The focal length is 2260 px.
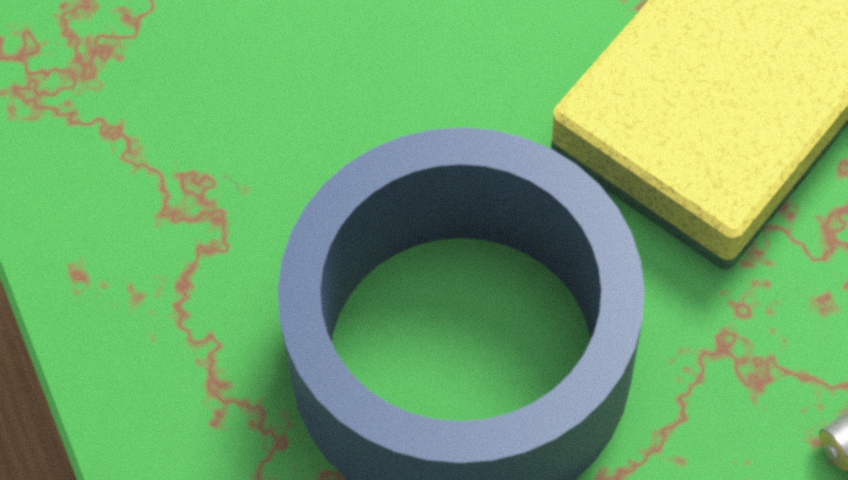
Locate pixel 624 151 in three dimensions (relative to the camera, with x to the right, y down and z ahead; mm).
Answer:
(58, -26, 655)

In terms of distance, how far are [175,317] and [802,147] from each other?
18.9cm

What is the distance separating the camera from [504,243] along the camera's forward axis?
2.195 feet

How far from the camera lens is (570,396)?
23.53 inches

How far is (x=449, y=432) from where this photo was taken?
0.594m

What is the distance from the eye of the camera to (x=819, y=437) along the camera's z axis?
0.637 meters

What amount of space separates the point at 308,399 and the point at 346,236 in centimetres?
4.9

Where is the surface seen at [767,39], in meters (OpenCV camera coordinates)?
(0.102, -0.059, 0.670)

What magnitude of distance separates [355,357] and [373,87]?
0.089 metres

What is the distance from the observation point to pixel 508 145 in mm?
630

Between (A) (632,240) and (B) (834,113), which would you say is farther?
(B) (834,113)

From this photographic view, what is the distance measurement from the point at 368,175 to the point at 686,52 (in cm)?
10.8

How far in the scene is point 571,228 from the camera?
2.060 feet

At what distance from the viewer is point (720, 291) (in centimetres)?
66.2

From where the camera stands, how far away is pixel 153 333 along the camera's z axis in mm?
660

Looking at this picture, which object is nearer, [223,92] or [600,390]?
[600,390]

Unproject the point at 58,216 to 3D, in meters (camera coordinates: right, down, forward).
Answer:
(-0.109, -0.007, 0.677)

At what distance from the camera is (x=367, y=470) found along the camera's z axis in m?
0.618

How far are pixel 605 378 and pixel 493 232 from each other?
8.0 centimetres

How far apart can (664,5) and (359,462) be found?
0.554 ft
